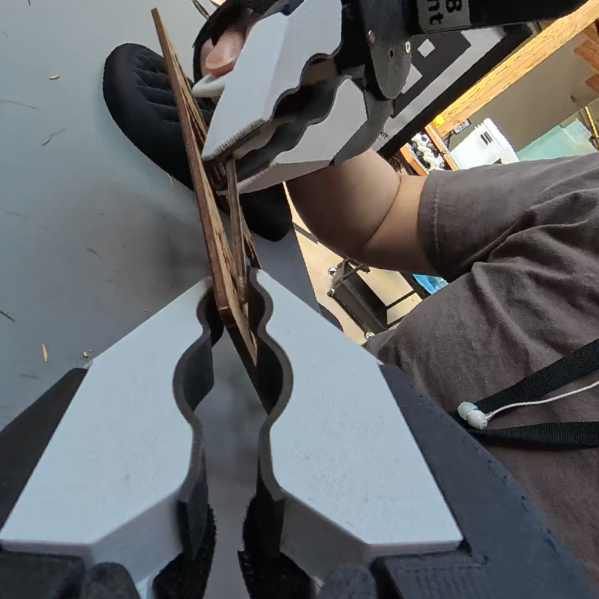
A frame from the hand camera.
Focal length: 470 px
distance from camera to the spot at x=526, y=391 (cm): 34.3
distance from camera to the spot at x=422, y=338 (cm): 41.7
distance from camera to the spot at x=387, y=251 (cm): 49.5
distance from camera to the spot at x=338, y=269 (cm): 267.1
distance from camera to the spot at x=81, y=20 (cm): 34.1
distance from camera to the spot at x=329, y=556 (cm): 6.6
